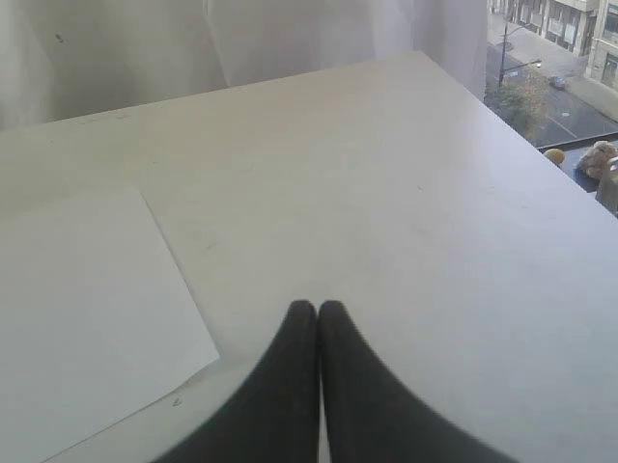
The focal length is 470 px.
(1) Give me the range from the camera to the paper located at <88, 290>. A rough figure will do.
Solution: 37 cm
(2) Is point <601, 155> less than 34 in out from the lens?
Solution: no
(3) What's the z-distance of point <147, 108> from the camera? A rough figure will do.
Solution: 69 cm
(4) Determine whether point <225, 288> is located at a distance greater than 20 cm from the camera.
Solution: yes
